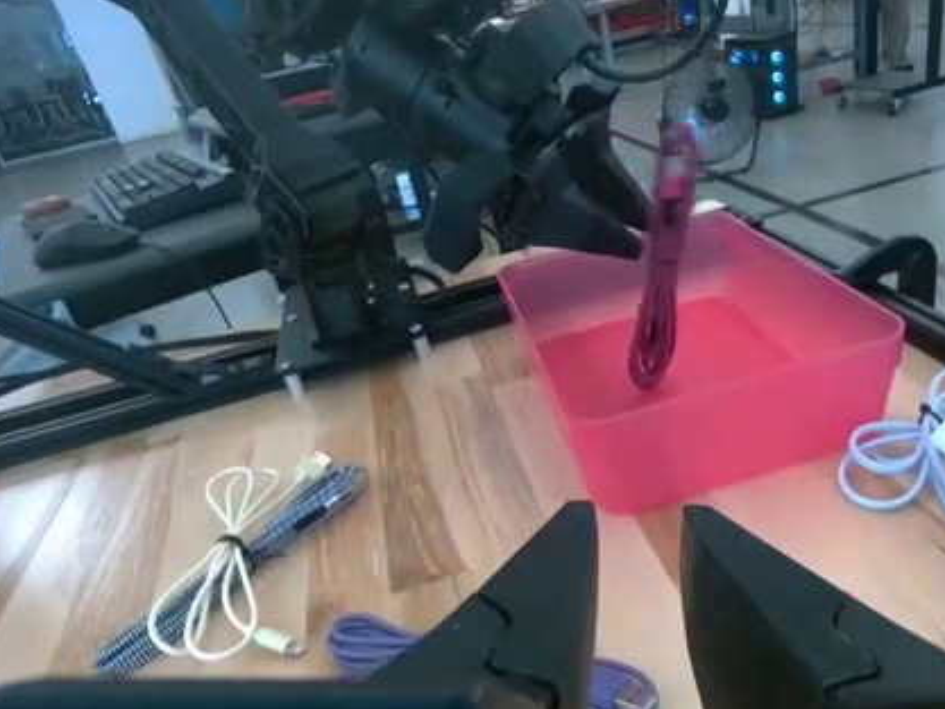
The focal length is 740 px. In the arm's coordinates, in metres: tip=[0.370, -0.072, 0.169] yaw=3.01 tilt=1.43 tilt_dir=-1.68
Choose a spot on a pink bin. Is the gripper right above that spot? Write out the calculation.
Pink bin: at (796, 415)
Going straight down, the gripper lands: below the image
Offset right in the image ≈ 0.081 m
Offset up in the image ≈ 0.242 m
Image right, in the arm's axes = (cos(yaw), sin(yaw)) = (cos(3.01), sin(3.01)) = (-0.991, 0.131)
Image up, in the arm's axes = (-sin(yaw), cos(yaw)) = (-0.131, -0.991)
Move = offset right × image right + offset up × image up = 0.081 × (-0.991, 0.131) + 0.242 × (-0.131, -0.991) = (-0.112, -0.229) m
Goal = tip + move = (0.370, -0.072) + (-0.112, -0.229) = (0.258, -0.301) m
Distance to move = √((-0.112)² + (-0.229)²) = 0.255 m
Lined up (within 0.02 m)? 0.255 ≥ 0.02, so no
